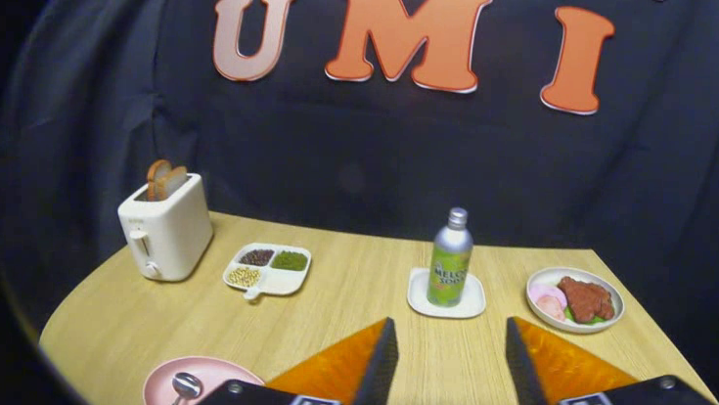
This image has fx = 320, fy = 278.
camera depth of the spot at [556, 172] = 660 millimeters.
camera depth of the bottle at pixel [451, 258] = 462 millimeters.
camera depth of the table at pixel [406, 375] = 381 millimeters.
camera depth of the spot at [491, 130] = 661 millimeters.
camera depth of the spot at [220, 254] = 670 millimeters.
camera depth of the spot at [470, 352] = 410 millimeters.
